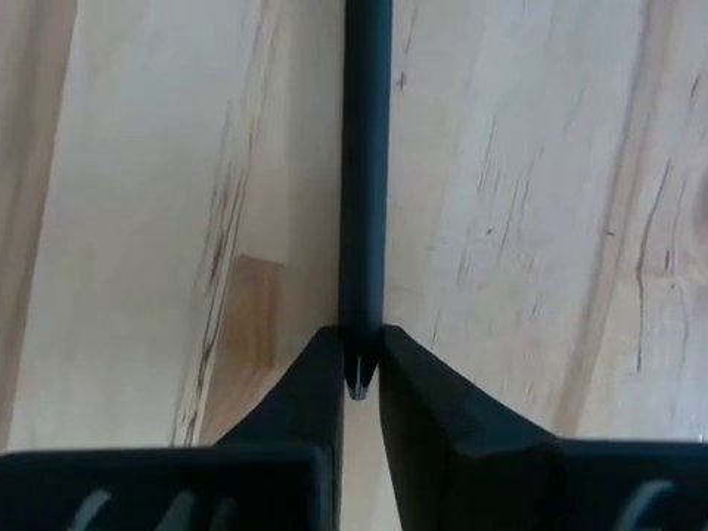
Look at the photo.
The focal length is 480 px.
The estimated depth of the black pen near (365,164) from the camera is nine centimetres.
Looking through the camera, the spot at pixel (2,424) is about nine centimetres away.
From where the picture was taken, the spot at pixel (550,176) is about ten centimetres away.
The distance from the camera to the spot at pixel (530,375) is ten centimetres.
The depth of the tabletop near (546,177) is ten centimetres.
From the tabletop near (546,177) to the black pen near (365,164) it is four centimetres.
